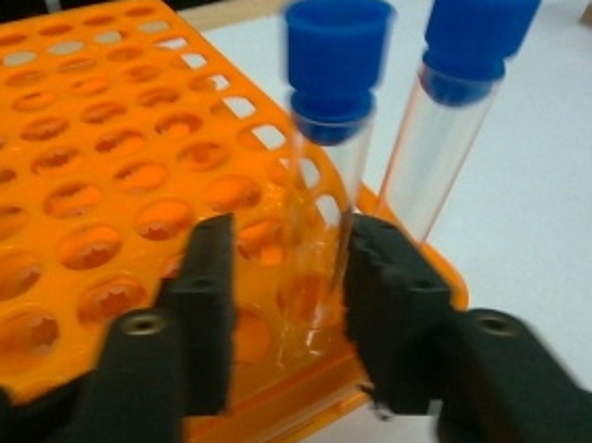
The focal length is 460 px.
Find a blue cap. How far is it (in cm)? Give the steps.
Pixel: (335, 24)
Opposite edges: (289, 68), (379, 68)
Size in the image = 379 - 289 = 90 px
Real size ~ 1.3 cm
Distance from the camera = focal length * real size / size in the image = 460 * 1.3 / 90 = 6.6 cm
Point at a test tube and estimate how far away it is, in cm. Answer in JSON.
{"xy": [482, 15], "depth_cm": 6.8}
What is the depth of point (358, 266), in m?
0.09
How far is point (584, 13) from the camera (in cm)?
33.4
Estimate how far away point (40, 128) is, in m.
0.17
